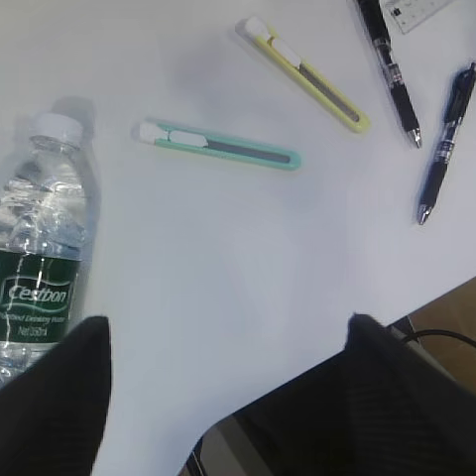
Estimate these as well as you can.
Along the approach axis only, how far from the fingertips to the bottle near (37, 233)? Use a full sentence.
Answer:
To be level with the bottle near (37, 233), the gripper must still advance 18.2 centimetres.
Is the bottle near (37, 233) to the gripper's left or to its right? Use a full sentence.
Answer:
Relative to the end effector, the bottle near (37, 233) falls on the left.
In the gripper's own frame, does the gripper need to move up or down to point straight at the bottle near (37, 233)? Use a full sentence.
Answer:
In the tool frame, the vertical direction toward the bottle near (37, 233) is down.
